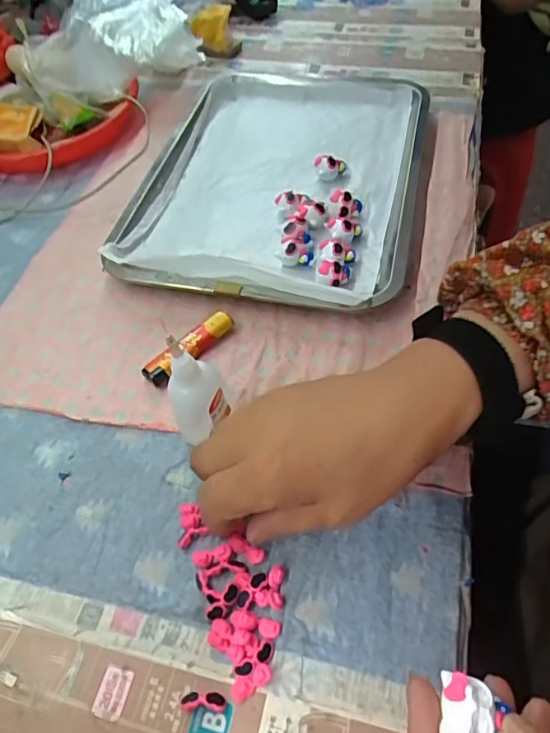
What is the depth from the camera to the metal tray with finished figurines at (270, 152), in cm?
50.1
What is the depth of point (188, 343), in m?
0.390
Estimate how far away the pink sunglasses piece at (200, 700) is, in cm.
27.0
